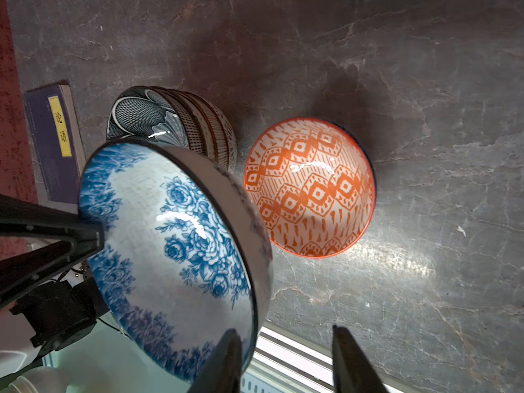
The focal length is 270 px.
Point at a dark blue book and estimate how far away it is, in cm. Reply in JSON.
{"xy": [49, 105], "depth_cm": 44.2}
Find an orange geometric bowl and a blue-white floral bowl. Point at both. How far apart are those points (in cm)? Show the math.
Orange geometric bowl: at (309, 175), depth ~ 27.5 cm
Blue-white floral bowl: at (180, 266), depth ~ 17.6 cm
Offset across the image ~ 11.4 cm
Depth offset = 27.5 - 17.6 = 9.9 cm
Total distance = sqrt(offset across the image**2 + depth offset**2) = sqrt(11.4**2 + 9.9**2) = 15.1 cm
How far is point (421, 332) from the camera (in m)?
0.289
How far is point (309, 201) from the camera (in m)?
0.280
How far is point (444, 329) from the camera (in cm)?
27.9
